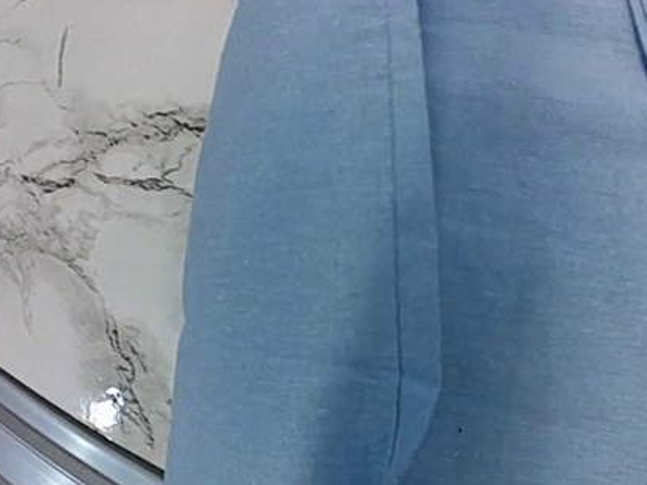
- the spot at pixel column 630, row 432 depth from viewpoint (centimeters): 11.6
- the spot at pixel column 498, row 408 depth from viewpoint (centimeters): 12.8
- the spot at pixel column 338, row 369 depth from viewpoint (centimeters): 13.2
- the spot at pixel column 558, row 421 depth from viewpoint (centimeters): 12.2
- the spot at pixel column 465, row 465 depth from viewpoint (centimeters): 12.8
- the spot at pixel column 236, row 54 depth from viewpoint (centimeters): 15.8
